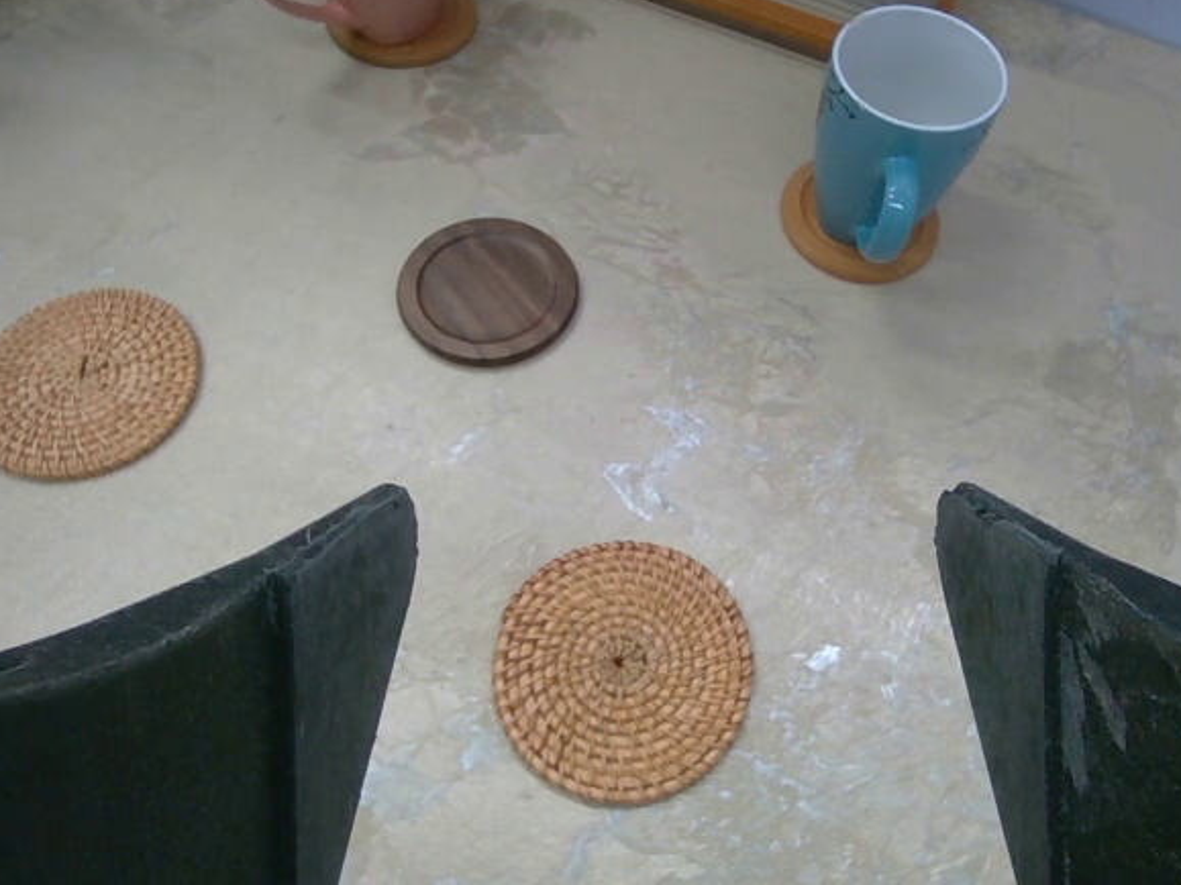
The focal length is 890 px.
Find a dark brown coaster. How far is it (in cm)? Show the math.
Location: (486, 278)
Opposite edges: (398, 292), (578, 292)
Span in pixels = 578 − 398 = 180 px
Physical span ≈ 8.9 cm
Distance = focal length × physical span / span in pixels = 890 × 8.9 / 180 = 44.0 cm
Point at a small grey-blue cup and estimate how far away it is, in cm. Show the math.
Location: (918, 78)
Opposite edges: (828, 235), (950, 16)
Span in pixels = √((950 − 828)² + (235 − 16)²) = 251 px
Physical span ≈ 11.9 cm
Distance = focal length × physical span / span in pixels = 890 × 11.9 / 251 = 42.2 cm
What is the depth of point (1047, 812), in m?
0.106
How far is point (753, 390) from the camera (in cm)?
43.9
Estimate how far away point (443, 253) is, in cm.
45.4
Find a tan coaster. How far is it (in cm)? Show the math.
Location: (623, 651)
Opposite edges: (624, 543), (624, 804)
Span in pixels = 804 − 543 = 261 px
Physical span ≈ 10.5 cm
Distance = focal length × physical span / span in pixels = 890 × 10.5 / 261 = 35.8 cm
